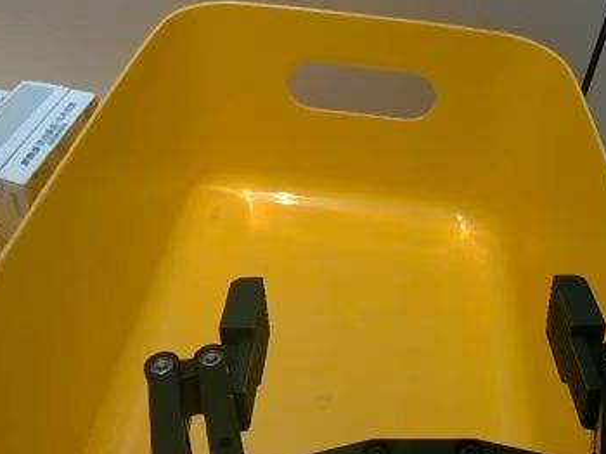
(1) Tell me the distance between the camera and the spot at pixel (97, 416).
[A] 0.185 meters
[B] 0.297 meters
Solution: B
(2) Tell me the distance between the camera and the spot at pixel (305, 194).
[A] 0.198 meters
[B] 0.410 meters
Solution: B
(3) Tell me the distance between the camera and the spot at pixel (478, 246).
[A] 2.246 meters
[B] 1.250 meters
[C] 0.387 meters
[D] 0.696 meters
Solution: C
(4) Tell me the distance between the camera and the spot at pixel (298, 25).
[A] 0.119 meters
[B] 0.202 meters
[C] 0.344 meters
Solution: C
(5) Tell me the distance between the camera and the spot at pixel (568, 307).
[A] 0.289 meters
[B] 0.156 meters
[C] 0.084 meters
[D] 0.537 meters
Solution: B
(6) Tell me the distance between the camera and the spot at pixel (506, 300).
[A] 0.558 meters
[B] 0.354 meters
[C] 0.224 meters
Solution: B
